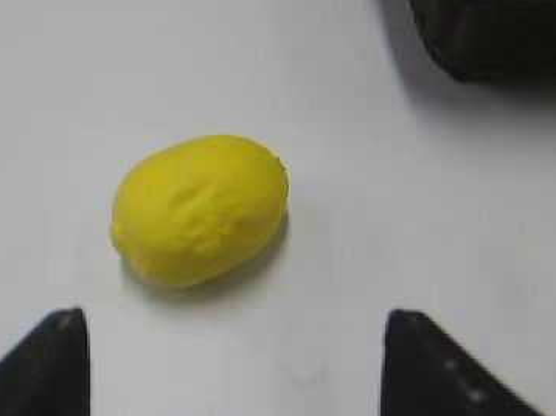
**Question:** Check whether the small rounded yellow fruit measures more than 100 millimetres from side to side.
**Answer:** No

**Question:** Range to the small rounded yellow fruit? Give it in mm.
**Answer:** 324

